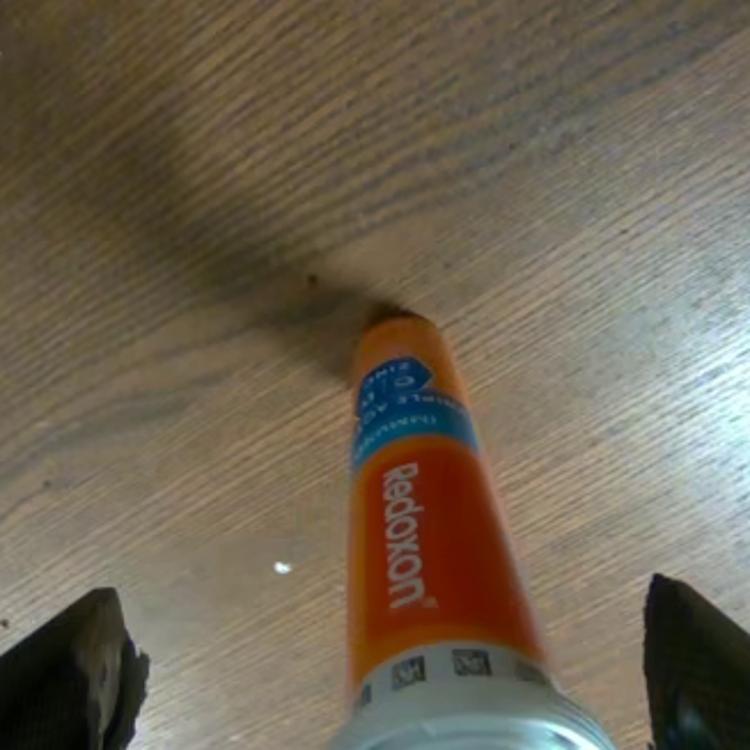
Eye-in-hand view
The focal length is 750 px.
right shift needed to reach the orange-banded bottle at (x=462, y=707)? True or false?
True.
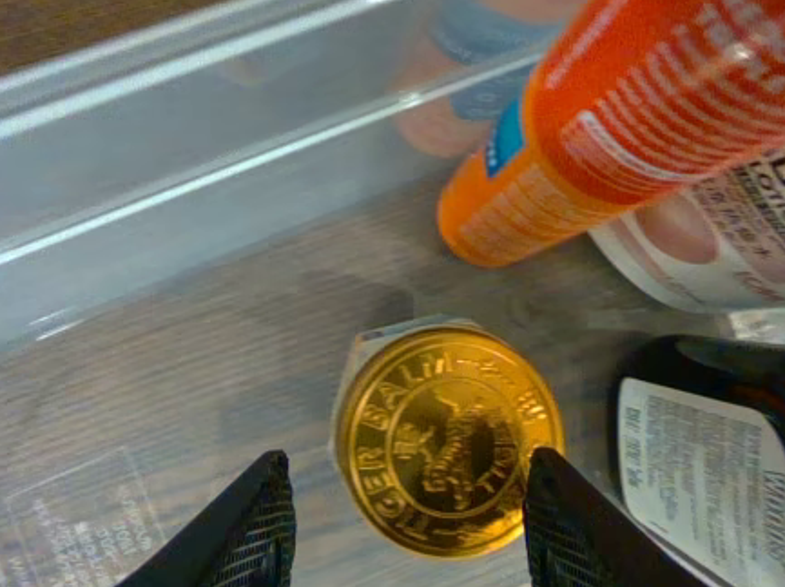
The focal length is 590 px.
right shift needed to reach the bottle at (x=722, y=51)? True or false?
True.
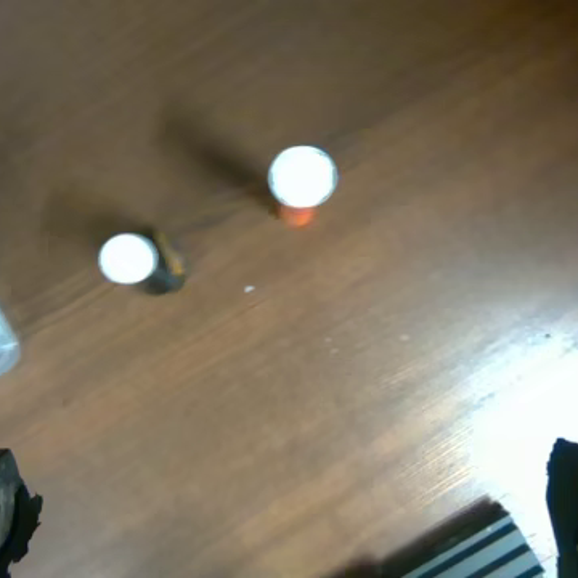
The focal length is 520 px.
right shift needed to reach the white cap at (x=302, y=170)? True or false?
True.
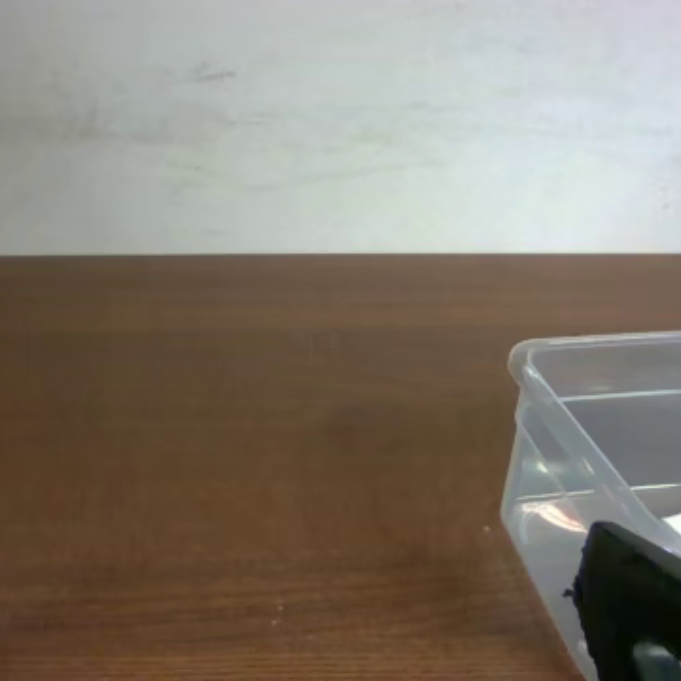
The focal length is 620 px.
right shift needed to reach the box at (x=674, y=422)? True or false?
True.
